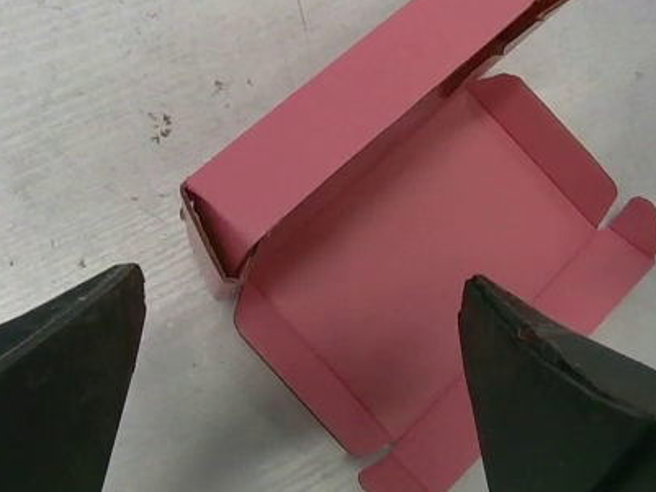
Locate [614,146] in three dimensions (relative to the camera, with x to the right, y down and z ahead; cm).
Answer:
(11.8, -4.1, 26.4)

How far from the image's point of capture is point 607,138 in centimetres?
26.4

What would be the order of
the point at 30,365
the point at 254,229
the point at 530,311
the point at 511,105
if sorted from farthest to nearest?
the point at 511,105, the point at 254,229, the point at 530,311, the point at 30,365

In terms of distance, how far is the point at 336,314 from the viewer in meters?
0.23

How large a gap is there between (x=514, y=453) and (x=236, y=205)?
0.259 ft

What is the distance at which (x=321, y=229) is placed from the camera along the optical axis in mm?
237

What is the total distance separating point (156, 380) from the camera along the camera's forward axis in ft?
0.72

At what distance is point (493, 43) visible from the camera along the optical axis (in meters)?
0.17

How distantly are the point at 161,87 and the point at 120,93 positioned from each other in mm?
15

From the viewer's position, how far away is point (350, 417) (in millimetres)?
228

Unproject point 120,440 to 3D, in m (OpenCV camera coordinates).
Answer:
(-0.069, 0.064, 0.215)

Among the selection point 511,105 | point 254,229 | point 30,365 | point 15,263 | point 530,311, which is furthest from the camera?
point 511,105

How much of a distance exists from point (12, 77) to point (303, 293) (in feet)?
0.43

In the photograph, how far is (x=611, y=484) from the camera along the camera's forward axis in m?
0.07

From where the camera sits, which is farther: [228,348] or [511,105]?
[511,105]

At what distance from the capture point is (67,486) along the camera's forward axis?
4.31 inches

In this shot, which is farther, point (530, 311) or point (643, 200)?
point (643, 200)

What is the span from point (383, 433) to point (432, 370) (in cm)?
2.9

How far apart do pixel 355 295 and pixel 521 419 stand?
0.13m

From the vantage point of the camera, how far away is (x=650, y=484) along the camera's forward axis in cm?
6.4

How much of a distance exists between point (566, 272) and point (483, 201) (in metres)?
0.04

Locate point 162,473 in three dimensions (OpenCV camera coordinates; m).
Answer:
(-0.055, 0.075, 0.216)
